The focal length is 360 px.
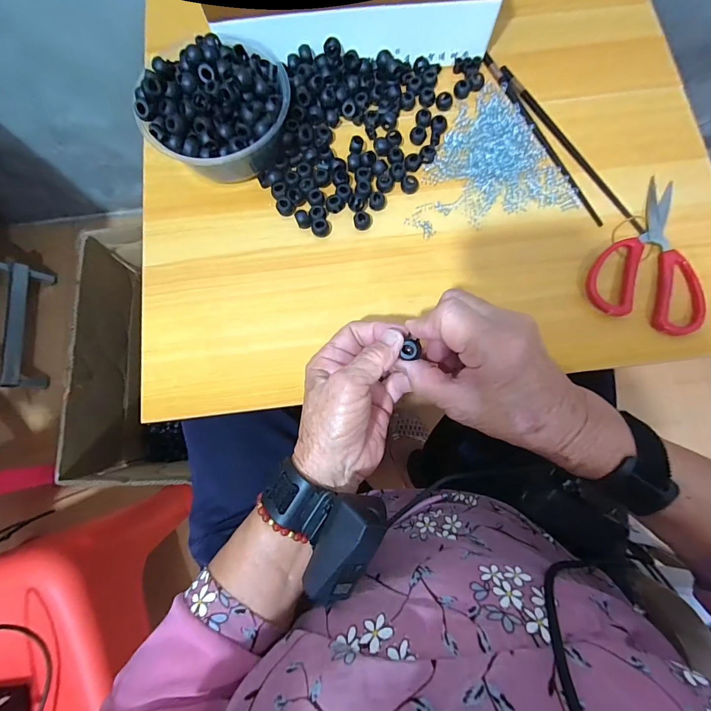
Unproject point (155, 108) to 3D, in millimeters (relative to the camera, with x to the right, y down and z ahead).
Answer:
(-182, -225, 326)

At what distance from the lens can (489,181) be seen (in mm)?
367

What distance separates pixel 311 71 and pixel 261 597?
0.475m

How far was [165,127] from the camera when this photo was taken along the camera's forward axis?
329mm

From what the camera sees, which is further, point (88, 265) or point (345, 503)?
point (88, 265)

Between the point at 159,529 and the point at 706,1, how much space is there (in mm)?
1350

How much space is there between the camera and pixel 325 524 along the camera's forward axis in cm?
23.2

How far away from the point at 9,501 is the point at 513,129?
1.062 metres

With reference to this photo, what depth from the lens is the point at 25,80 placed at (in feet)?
1.940

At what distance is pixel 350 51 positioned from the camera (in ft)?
1.247

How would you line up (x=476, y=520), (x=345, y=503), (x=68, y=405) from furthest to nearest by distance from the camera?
(x=68, y=405)
(x=476, y=520)
(x=345, y=503)

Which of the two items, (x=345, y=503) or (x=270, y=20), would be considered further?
(x=270, y=20)

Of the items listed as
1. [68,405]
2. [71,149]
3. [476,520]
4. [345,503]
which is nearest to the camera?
[345,503]

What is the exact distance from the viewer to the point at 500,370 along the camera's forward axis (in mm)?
215

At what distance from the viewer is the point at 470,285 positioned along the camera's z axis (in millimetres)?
351

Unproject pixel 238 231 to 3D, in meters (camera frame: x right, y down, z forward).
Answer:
(-0.121, -0.128, 0.371)

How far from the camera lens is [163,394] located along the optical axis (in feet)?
1.093

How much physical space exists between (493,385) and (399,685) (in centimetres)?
17.1

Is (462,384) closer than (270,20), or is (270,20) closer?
(462,384)

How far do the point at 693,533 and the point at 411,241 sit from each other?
0.306m

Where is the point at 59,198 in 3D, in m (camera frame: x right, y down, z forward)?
(-0.712, -0.378, 0.863)

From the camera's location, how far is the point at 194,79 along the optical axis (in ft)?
1.069

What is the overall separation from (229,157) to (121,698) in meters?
0.410
